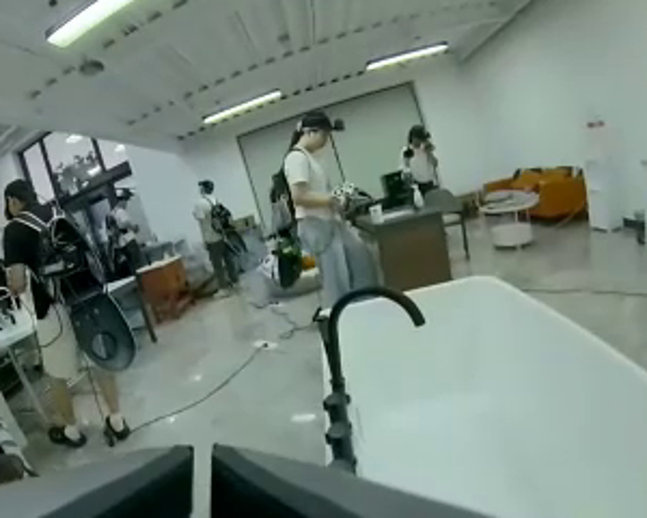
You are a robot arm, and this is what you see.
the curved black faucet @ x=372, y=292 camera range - 0.7 metres
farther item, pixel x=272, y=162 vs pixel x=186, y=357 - pixel x=272, y=162
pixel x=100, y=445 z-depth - 1.4 metres
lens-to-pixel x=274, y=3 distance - 2.7 metres
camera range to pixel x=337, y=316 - 0.7 metres
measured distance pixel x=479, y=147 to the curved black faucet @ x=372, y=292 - 5.5 metres
